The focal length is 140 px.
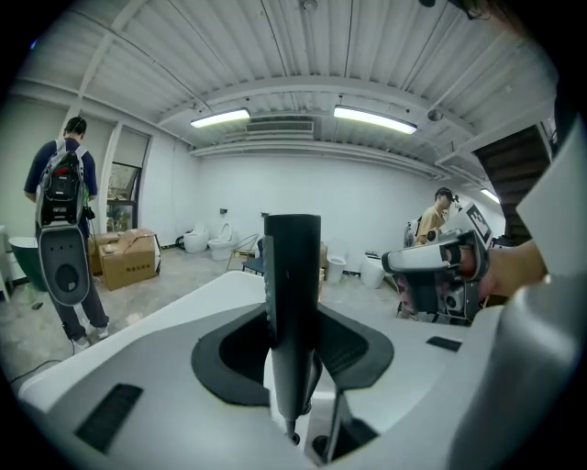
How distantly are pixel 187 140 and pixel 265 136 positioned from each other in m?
1.95

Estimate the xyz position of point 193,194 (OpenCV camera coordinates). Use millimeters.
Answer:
(-2545, -1149, 3179)

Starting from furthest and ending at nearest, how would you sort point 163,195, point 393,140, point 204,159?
point 204,159
point 163,195
point 393,140

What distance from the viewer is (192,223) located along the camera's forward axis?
10.887 feet

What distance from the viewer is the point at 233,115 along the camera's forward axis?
1.59 metres

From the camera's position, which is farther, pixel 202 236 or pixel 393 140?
pixel 202 236

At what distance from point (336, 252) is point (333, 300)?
1.03 meters

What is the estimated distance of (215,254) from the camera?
8.653 feet

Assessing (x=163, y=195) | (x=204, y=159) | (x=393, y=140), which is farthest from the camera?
(x=204, y=159)

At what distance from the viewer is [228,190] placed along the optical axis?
3.11 metres

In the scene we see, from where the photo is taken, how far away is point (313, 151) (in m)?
2.60

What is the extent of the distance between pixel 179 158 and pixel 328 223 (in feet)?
12.63

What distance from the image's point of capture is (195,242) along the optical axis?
2758 millimetres

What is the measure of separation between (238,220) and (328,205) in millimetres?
2089

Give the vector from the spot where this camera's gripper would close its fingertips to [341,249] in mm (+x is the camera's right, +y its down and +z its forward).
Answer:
(1036, 187, 2484)

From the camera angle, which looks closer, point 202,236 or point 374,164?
point 374,164

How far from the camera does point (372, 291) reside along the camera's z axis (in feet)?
7.02

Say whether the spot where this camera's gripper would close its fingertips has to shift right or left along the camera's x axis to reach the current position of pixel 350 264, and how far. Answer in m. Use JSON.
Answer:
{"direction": "right", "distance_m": 1.345}

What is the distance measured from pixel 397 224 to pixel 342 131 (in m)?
2.23

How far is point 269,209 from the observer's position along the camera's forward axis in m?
3.00

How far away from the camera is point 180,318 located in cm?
55.5

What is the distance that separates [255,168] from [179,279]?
2.68 meters

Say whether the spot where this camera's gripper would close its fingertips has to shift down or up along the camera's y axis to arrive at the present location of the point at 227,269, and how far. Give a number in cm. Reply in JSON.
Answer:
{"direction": "down", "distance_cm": 53.4}

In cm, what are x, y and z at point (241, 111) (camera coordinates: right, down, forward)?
(-66.8, -180.2, 151.6)

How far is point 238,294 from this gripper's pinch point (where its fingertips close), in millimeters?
1033

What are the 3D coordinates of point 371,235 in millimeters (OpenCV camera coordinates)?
(1750, -33, 2665)

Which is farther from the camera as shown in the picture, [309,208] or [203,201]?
[203,201]
